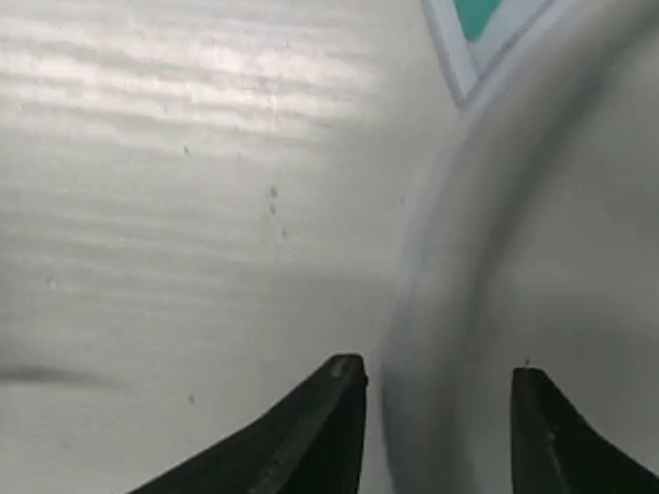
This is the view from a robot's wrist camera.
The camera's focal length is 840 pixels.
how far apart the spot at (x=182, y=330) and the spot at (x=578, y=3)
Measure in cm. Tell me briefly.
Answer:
Roughly 9.7 cm in a straight line.
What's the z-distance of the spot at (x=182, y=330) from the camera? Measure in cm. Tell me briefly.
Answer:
The camera is 17.0 cm from the spot at (x=182, y=330).
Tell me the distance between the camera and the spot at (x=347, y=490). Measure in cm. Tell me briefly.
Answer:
14.0 cm from the camera.
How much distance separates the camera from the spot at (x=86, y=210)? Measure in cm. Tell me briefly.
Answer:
About 16.9 cm from the camera.
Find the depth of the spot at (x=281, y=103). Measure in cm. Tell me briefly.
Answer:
Roughly 16.4 cm.
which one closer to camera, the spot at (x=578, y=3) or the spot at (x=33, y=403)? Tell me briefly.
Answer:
The spot at (x=578, y=3) sits closer.
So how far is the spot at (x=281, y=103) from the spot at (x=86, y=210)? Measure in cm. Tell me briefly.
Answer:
Around 4.2 cm, point to point.
